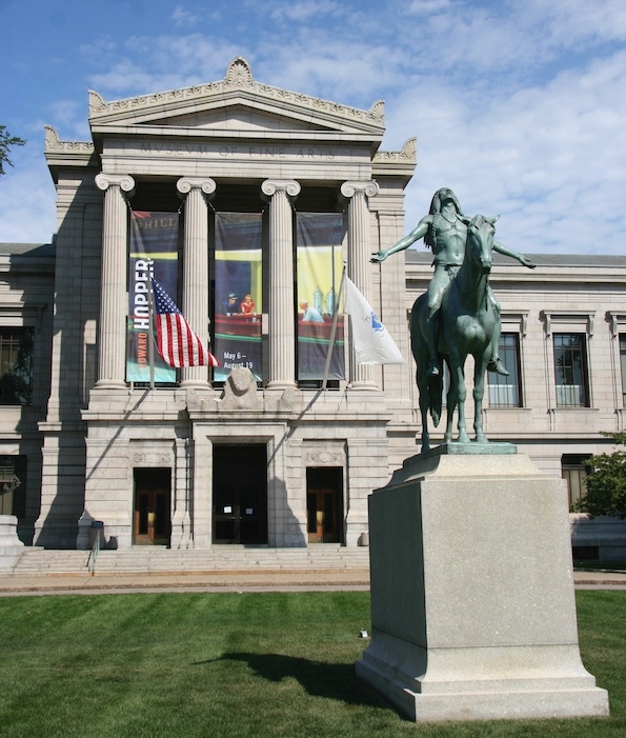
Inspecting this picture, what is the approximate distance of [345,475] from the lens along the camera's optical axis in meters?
42.9

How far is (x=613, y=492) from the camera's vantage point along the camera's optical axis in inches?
1404

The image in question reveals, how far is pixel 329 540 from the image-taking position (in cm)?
4422

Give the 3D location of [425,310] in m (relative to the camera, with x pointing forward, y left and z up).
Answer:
(12.65, -1.51, 0.79)

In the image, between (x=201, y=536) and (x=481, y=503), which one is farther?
(x=201, y=536)

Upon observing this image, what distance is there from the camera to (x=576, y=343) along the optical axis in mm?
53906

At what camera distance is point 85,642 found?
17062mm

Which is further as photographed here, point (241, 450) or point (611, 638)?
point (241, 450)

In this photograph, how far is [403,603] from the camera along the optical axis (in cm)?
1069

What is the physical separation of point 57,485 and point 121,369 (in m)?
6.95

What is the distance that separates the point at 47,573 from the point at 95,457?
8791 millimetres

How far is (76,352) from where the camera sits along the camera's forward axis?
4631 cm

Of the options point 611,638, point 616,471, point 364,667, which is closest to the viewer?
point 364,667

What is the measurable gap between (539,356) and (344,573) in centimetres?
2434

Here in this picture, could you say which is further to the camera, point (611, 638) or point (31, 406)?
point (31, 406)

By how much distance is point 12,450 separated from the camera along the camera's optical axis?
48750mm

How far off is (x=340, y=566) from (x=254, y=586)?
778 cm

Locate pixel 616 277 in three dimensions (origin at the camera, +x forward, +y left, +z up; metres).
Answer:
(54.00, -17.38, 5.25)

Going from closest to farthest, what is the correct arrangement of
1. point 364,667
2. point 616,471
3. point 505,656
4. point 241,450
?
point 505,656
point 364,667
point 616,471
point 241,450

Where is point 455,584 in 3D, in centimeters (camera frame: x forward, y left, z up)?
(988, -149, -226)

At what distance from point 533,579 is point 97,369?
3735 centimetres

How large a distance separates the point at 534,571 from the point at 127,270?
36.7 meters

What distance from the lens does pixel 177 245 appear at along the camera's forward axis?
45.1 m
